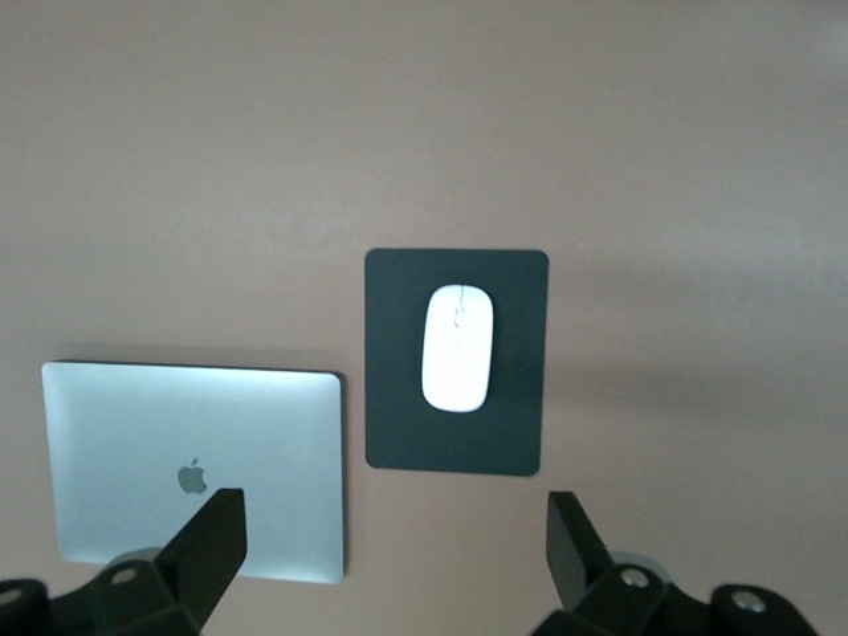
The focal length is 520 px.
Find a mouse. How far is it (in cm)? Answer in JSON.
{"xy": [460, 317], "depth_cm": 44.8}
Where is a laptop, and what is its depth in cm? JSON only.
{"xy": [146, 437], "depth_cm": 50.1}
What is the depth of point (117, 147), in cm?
47.4
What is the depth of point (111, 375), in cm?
49.7
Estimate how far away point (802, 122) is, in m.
0.418
